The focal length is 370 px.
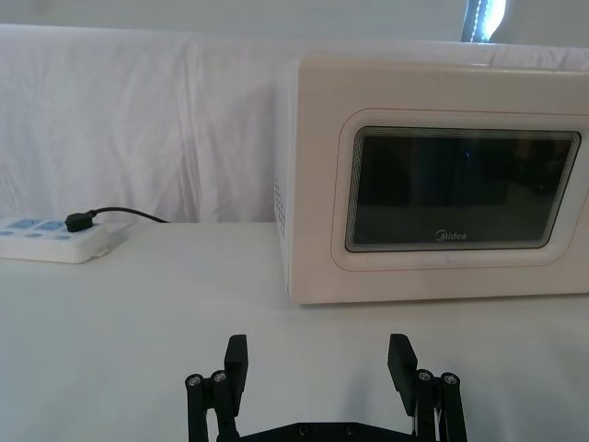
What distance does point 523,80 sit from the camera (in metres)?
0.32

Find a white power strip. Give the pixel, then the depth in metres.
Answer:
(50, 241), 0.465 metres

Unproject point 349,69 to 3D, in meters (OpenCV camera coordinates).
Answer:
(0.042, -0.125, 0.301)

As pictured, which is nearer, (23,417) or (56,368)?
(23,417)

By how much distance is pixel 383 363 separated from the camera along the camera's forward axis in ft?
1.07

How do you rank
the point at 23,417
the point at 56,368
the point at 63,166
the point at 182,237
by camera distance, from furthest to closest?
the point at 63,166, the point at 182,237, the point at 56,368, the point at 23,417

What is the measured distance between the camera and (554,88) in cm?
32.7

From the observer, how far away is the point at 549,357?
0.34 meters

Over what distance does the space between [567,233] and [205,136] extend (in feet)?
1.77

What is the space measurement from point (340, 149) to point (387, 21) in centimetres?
65.2

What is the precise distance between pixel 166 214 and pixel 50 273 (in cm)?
24.9

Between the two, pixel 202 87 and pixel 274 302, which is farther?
pixel 202 87

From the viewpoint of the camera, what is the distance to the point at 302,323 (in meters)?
0.38

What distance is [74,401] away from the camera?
27.7 cm

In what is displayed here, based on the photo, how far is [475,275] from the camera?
403mm

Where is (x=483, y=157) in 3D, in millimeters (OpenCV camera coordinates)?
(181, -62, 354)

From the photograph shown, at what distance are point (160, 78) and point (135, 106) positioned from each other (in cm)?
6.3

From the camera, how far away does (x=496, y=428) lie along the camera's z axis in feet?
0.87
